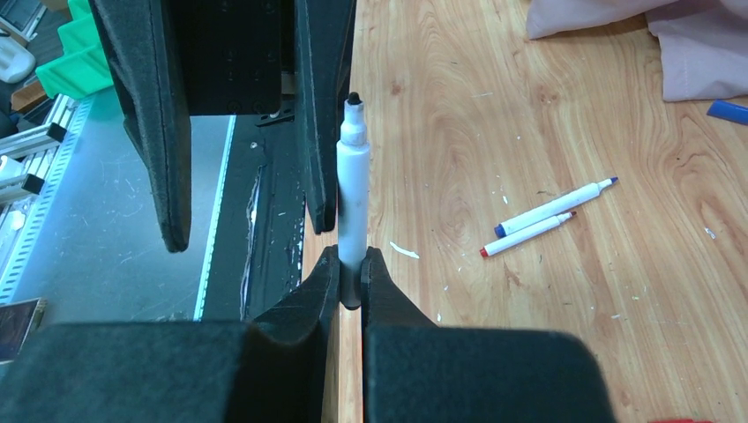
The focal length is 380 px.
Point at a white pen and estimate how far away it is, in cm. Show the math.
Location: (554, 220)
Endpoints: (480, 254), (575, 212)
Span in pixels = √((575 − 480)² + (254 − 212)²) = 104 px
Real span ≈ 8.7 cm
Depth = focal length × real span / span in pixels = 380 × 8.7 / 104 = 31.8 cm
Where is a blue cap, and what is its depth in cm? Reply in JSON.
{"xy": [725, 110], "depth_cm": 31.6}
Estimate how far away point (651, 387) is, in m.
0.260
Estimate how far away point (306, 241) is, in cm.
40.8
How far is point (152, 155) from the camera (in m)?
0.094
